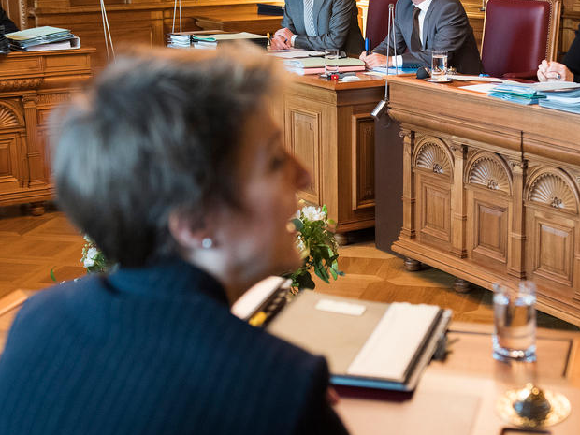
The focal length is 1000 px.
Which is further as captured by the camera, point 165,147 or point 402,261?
point 402,261

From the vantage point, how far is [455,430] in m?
1.32

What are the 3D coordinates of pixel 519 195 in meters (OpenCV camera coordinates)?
(0.80, -0.08, 3.48)

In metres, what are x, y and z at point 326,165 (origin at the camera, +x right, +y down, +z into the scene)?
(0.16, -0.23, 4.44)

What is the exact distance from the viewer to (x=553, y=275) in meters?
3.41

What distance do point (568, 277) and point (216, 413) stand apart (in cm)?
265

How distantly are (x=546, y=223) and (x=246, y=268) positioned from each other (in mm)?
2517

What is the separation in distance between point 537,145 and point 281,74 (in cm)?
243

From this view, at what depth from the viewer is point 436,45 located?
15.1 ft

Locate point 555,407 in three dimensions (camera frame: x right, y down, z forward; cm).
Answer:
(36, 26, 136)

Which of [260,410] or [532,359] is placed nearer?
[260,410]

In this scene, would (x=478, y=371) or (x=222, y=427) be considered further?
(x=478, y=371)

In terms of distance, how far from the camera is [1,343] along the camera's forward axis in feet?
5.43

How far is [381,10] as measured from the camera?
5580 mm

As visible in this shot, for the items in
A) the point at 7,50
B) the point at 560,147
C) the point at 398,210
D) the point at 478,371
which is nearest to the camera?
the point at 478,371

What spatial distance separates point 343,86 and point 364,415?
3016mm

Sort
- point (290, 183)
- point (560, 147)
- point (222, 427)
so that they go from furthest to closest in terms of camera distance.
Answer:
1. point (560, 147)
2. point (290, 183)
3. point (222, 427)

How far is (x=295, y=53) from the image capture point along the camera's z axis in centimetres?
508

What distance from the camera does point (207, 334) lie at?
0.94 meters

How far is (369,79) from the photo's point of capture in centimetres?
434

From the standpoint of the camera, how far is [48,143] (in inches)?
42.4

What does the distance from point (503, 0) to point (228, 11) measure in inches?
134

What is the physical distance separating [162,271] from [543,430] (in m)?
0.60
